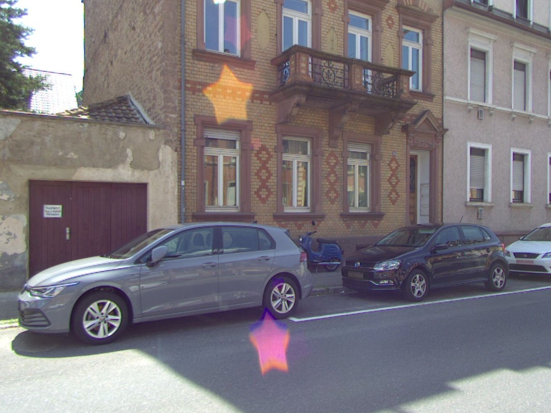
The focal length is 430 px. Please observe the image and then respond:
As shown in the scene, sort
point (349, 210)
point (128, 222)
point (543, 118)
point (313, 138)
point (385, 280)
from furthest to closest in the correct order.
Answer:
point (543, 118), point (349, 210), point (313, 138), point (128, 222), point (385, 280)

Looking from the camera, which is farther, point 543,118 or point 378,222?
point 543,118

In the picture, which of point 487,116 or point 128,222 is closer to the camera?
point 128,222

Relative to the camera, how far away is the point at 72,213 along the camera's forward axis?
884cm

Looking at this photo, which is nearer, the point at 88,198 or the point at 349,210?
the point at 88,198

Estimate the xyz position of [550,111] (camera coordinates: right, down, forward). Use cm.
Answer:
(1124, -371, 1783)

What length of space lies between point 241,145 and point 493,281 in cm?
639

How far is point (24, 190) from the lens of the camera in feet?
27.5

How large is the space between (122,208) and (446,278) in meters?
6.87

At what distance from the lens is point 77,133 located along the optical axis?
8712 mm

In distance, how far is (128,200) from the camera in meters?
9.41

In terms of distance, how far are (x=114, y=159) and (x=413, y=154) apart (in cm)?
982

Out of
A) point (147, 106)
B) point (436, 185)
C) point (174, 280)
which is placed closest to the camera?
point (174, 280)

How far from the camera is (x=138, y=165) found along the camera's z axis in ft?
30.6

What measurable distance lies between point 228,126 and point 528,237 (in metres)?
8.71

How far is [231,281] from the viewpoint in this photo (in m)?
6.07

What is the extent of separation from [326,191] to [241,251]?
5.96 meters

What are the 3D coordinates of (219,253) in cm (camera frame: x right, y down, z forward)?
(-82, 65, 618)

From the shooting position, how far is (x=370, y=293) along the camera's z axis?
8.88m

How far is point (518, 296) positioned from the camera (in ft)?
27.7

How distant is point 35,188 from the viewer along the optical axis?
851 centimetres

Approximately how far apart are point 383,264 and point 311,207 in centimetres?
391

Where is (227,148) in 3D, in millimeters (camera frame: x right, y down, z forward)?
(-1186, -1379, 10689)
